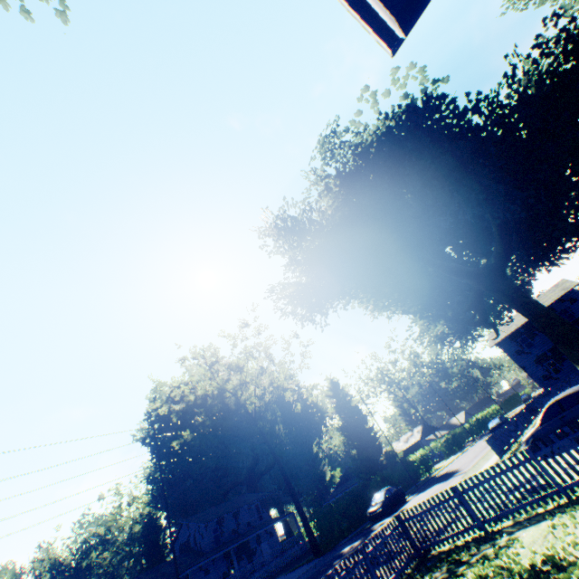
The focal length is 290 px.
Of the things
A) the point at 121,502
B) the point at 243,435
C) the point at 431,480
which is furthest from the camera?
the point at 121,502

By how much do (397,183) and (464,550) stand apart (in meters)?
19.8

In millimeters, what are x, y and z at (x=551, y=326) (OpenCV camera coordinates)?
(19210, 2687, 21234)

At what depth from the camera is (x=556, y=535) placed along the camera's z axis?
6.18 metres

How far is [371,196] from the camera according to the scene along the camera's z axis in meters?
22.4

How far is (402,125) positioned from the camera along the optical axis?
1914 centimetres

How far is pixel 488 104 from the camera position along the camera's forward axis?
19.6 meters

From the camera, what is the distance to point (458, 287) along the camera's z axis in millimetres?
27734

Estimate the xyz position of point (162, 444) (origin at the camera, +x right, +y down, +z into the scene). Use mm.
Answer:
(-25328, 30917, 57688)

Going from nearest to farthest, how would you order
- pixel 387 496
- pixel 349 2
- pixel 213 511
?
1. pixel 349 2
2. pixel 387 496
3. pixel 213 511

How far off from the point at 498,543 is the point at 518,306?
20470 millimetres

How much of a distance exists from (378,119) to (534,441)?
863 inches

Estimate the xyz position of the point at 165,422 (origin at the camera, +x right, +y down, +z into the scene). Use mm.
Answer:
(-24465, 26067, 56938)

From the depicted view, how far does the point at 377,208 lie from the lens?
20641mm

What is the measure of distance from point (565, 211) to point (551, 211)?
822mm

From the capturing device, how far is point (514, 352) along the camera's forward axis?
117ft

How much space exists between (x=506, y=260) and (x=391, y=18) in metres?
25.3

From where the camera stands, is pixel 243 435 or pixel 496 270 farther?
pixel 243 435

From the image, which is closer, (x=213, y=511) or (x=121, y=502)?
(x=213, y=511)

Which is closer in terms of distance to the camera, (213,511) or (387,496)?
(387,496)

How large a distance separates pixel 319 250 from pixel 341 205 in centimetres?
607

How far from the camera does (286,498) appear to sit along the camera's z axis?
62.9m

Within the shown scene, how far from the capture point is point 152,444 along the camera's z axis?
5703 centimetres
